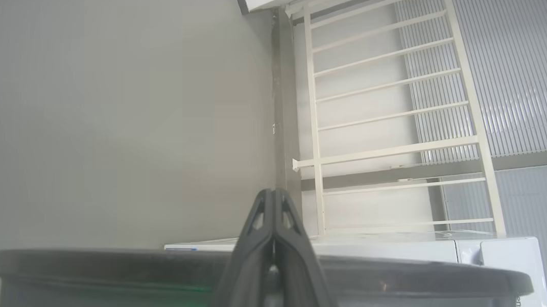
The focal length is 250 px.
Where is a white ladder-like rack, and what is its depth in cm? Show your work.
Position in the image: (476, 139)
Endpoints: (311, 132), (479, 103)
Apparent size = √((479 − 311)² + (132 − 103)²) = 170 px
Real size ≈ 65.5 cm
Depth = focal length × real size / apparent size = 250 × 65.5 / 170 = 96.3 cm
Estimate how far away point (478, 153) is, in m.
0.952
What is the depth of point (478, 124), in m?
0.933
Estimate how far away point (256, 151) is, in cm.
111.8
